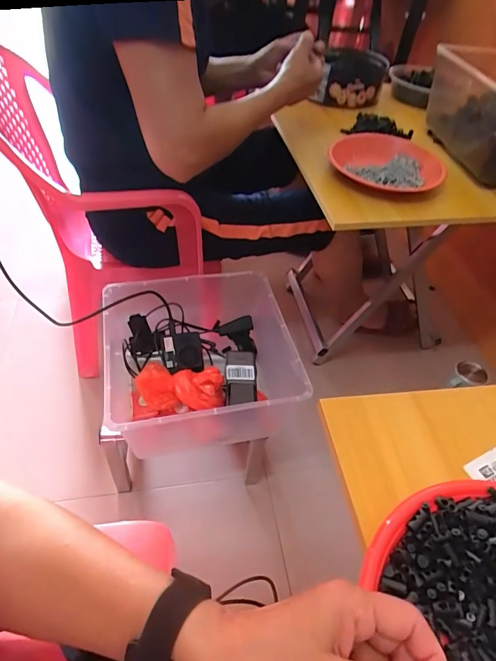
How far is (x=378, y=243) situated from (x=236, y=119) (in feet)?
2.90

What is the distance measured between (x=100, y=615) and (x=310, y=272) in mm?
1153

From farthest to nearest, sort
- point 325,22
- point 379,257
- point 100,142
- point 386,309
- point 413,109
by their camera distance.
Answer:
point 325,22 → point 379,257 → point 386,309 → point 413,109 → point 100,142

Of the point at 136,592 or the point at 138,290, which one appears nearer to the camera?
the point at 136,592

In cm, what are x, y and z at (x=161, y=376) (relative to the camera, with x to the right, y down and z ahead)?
(-14.3, 7.7, 69.4)

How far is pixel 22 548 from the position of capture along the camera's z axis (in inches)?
10.99

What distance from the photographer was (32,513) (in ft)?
0.96

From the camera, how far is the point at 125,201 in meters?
0.69

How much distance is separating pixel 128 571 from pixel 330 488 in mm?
718

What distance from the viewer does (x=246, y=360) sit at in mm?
781

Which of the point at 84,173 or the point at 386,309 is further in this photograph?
the point at 386,309

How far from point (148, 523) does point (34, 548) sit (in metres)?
0.09

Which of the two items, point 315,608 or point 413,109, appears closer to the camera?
point 315,608

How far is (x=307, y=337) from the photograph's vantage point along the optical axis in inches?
55.07

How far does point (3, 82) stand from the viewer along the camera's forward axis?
761mm

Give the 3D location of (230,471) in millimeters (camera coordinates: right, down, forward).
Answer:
(-38, 305, 906)

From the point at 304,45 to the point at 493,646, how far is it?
899 millimetres

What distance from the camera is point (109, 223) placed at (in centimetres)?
71.3

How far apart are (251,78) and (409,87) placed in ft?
1.34

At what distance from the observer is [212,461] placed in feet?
2.97

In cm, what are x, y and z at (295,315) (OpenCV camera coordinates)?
(15.9, -5.0, 139.8)

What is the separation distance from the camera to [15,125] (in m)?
0.84

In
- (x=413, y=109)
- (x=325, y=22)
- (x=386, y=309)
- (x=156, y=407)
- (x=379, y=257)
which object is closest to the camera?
(x=156, y=407)
